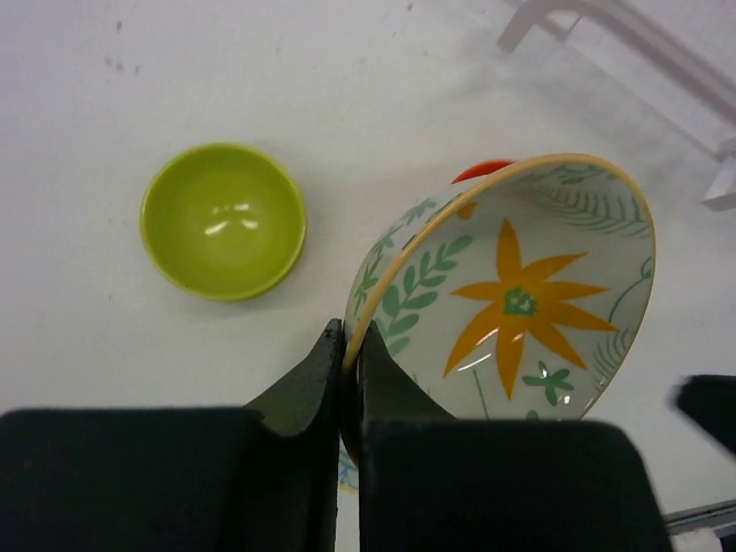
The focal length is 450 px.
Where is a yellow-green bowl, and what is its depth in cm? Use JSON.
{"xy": [223, 215], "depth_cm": 35.9}
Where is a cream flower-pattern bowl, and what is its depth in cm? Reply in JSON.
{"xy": [504, 290], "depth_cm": 18.3}
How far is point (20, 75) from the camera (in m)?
0.366
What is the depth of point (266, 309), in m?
0.371
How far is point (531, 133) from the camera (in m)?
0.412
